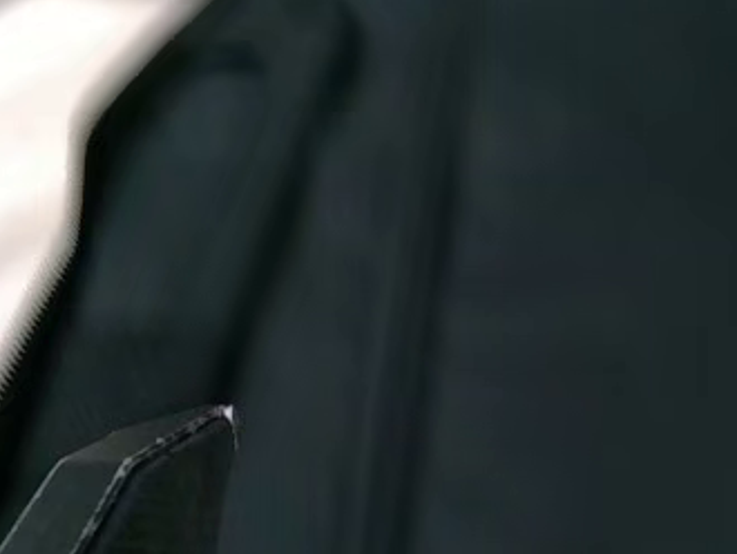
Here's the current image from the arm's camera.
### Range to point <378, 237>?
10.3 in

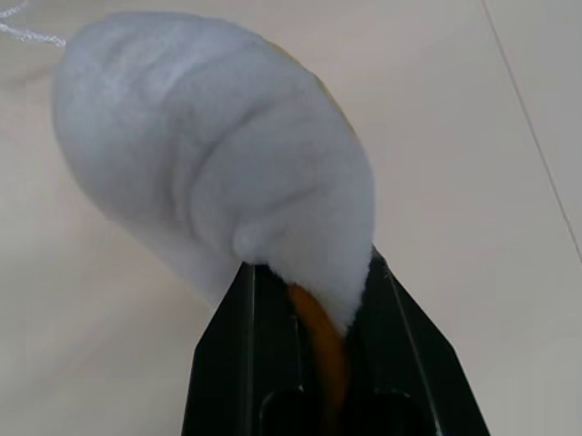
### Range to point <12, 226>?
4.6 in

